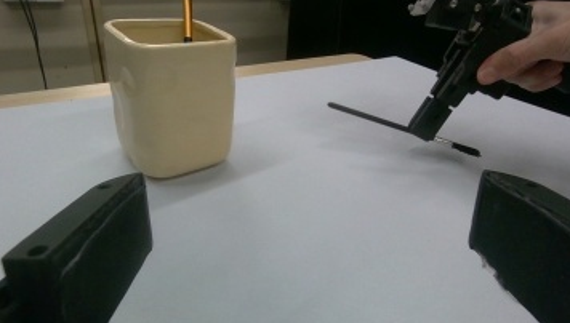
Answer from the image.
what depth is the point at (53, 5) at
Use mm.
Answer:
Maybe 1160 mm.
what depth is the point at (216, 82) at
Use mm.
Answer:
Maybe 261 mm.
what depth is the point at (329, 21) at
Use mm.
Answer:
Maybe 1507 mm.
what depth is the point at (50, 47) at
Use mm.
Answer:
Maybe 1206 mm.
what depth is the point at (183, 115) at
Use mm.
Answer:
Maybe 255 mm.
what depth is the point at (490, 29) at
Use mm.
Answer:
Maybe 288 mm.
